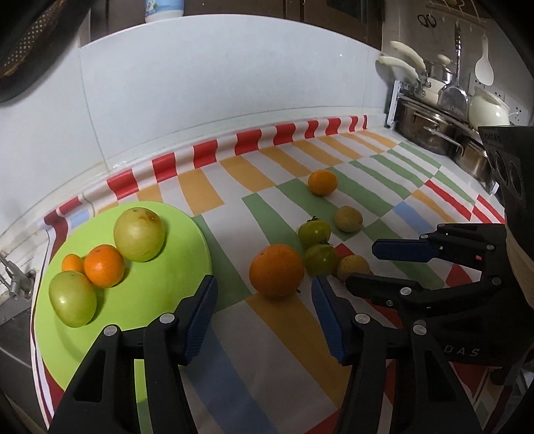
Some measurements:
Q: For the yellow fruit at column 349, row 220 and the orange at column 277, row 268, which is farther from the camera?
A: Looks like the yellow fruit.
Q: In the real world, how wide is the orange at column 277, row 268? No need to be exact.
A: 4 centimeters, roughly.
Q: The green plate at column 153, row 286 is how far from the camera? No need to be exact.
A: 15 centimeters.
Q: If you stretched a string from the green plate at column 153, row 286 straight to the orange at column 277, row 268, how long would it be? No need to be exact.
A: Around 11 centimeters, point to point.
